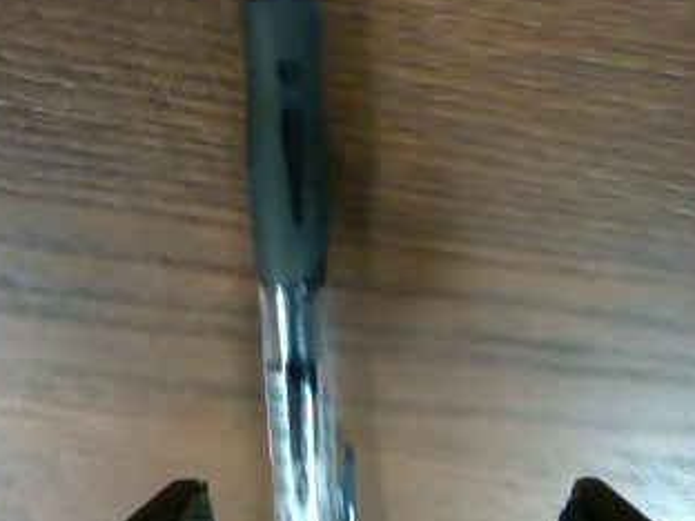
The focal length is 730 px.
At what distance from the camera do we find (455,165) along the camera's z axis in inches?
4.29

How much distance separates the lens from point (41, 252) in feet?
0.378

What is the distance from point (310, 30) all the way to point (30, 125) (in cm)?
4.4

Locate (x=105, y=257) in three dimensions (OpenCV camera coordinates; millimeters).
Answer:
(-37, -1, 115)

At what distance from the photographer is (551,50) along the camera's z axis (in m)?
0.103

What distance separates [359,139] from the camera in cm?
10.8

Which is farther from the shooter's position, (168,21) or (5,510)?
(5,510)

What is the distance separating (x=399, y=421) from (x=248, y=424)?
2.5 centimetres

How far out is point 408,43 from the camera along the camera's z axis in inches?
4.09

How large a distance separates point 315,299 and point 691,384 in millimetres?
65

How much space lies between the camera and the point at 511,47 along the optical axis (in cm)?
10.3

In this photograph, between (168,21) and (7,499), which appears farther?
(7,499)

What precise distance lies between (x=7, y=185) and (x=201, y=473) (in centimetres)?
5.6

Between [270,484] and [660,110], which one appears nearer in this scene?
[660,110]

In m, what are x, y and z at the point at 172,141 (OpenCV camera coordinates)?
(-0.026, -0.018, 0.109)

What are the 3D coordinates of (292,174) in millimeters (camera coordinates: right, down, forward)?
(-7, -12, 102)

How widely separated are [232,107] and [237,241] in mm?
20

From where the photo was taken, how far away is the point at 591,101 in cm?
10.5

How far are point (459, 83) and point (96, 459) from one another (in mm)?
86

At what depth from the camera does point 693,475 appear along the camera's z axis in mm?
123

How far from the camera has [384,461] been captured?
12.4cm
